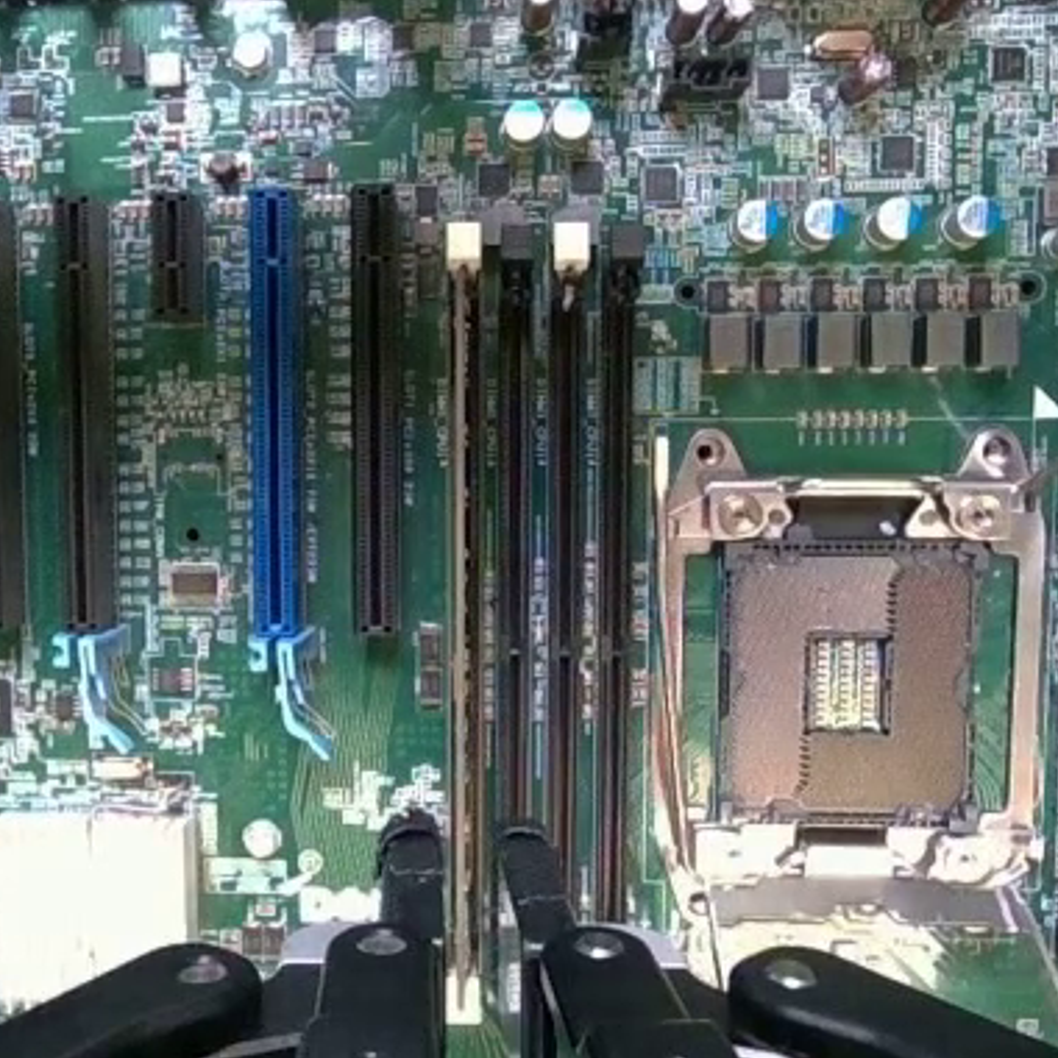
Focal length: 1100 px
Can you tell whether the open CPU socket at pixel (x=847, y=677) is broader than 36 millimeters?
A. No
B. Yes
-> B.
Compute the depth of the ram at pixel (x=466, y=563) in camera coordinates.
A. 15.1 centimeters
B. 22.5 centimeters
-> B.
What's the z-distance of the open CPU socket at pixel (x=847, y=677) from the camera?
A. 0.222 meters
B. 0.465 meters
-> A.
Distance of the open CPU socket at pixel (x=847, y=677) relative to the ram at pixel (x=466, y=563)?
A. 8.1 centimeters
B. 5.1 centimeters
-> A.
